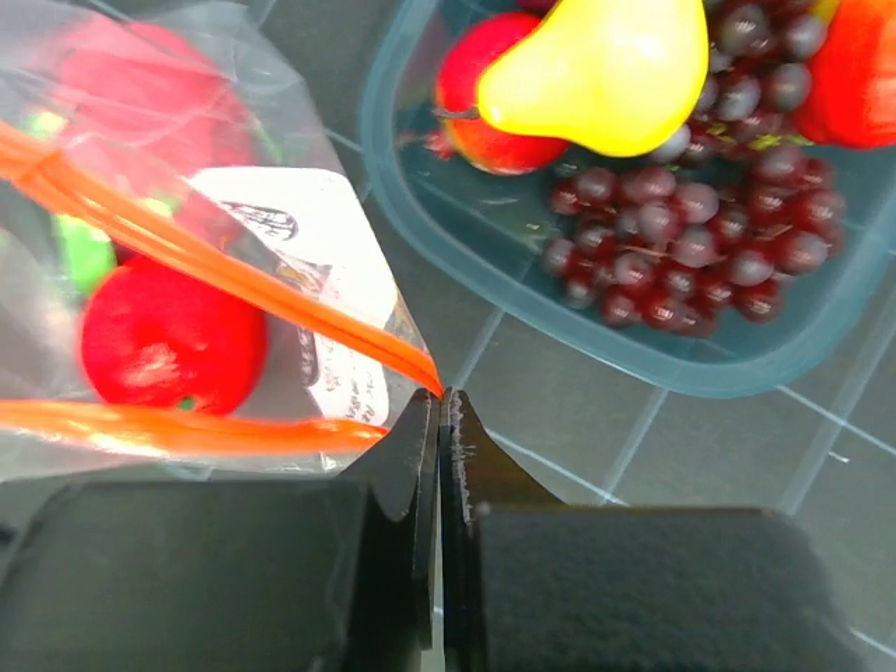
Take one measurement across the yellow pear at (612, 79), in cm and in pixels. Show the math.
Physical span ≈ 8.5 cm
Endpoints: (479, 79), (704, 79)
Span in the image = 704 - 479 = 225 px
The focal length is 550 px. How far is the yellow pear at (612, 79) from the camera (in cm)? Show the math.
Depth = focal length * physical span / span in the image = 550 * 8.5 / 225 = 20.8 cm
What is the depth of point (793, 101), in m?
0.241
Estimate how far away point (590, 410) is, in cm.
32.7
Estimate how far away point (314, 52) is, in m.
0.319
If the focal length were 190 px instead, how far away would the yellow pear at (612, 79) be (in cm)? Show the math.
Depth = focal length * physical span / span in the image = 190 * 8.5 / 225 = 7.2 cm
